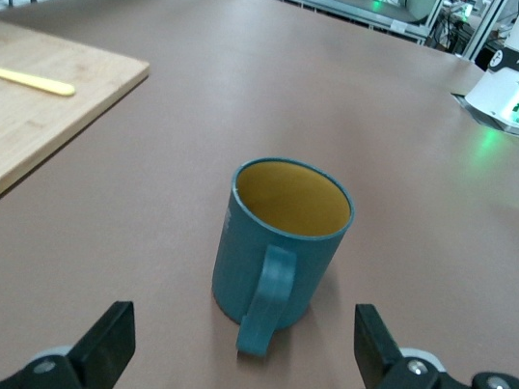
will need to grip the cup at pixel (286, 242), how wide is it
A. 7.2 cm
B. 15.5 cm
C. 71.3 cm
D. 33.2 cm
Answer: A
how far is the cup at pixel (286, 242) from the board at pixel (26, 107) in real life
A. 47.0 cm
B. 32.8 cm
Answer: B
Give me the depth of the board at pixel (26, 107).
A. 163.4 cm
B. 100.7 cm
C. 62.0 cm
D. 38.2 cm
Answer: D
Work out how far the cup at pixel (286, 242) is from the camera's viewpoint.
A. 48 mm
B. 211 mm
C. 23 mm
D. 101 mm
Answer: B
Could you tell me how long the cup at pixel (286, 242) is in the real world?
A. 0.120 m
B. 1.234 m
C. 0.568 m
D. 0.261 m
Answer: A
